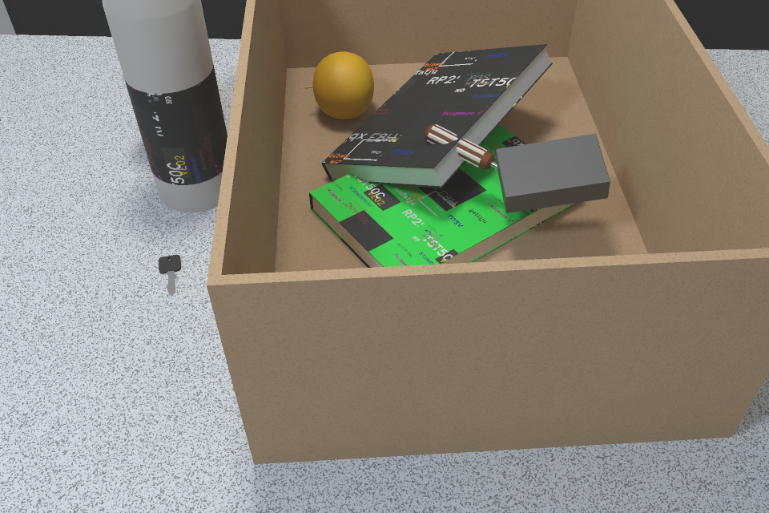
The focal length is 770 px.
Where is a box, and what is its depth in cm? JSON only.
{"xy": [552, 173], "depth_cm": 74.2}
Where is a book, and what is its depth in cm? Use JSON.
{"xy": [444, 102], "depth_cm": 86.7}
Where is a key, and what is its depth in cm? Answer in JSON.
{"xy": [170, 270], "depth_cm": 79.0}
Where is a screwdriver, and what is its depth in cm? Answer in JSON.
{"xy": [462, 147], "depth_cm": 78.4}
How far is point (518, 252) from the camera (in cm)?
80.0
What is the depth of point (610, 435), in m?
0.638
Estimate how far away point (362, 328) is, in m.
0.520
